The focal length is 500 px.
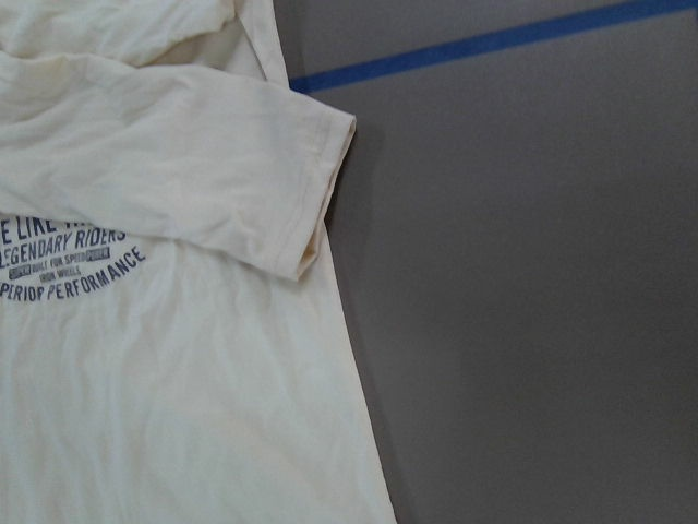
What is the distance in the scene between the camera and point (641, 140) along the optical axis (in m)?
0.236

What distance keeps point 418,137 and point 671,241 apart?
13.0cm

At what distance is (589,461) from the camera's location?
0.786 feet

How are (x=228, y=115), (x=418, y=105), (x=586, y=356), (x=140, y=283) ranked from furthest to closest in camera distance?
(x=140, y=283) → (x=228, y=115) → (x=418, y=105) → (x=586, y=356)

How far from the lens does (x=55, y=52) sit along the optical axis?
329 millimetres

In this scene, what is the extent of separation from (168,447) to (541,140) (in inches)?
10.63

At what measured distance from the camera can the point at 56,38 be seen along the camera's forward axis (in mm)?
329

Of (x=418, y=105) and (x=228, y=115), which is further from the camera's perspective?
(x=228, y=115)

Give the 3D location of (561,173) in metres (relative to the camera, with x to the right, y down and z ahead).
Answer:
(0.103, -0.043, 0.246)

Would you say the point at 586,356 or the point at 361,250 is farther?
the point at 361,250

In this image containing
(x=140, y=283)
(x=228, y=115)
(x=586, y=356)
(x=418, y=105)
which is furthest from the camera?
(x=140, y=283)

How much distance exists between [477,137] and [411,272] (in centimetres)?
7.7

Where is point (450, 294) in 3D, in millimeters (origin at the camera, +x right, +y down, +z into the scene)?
(52, 17, 260)

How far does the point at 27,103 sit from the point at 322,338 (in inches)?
10.15

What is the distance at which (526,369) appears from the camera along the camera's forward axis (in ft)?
0.816

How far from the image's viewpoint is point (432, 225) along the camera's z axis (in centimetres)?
26.3

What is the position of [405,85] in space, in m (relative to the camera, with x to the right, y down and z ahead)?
(0.029, -0.093, 0.269)

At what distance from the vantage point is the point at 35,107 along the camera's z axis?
33.6 centimetres

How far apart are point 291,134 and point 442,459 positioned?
0.188 metres

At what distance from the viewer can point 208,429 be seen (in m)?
0.293

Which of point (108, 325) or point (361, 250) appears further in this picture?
point (108, 325)

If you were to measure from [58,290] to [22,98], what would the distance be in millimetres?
132

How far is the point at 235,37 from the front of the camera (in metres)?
0.292
